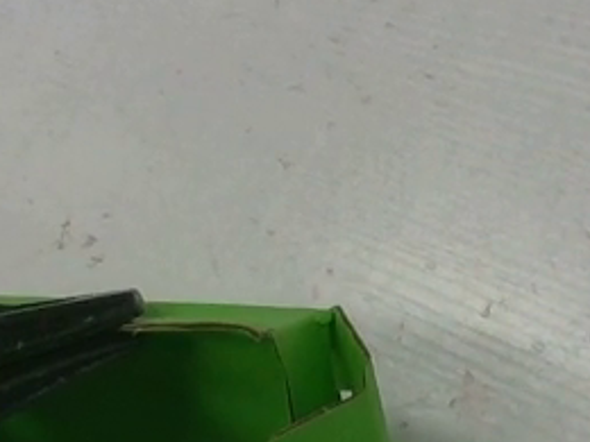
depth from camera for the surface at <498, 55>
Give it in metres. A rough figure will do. 0.26 metres
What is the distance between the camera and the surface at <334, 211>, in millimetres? 262 millimetres
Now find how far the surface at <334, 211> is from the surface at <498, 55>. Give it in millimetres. 65 millimetres
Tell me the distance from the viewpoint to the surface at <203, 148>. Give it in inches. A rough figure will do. 11 inches
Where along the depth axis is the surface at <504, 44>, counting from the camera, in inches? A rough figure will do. 10 inches
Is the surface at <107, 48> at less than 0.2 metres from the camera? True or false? false
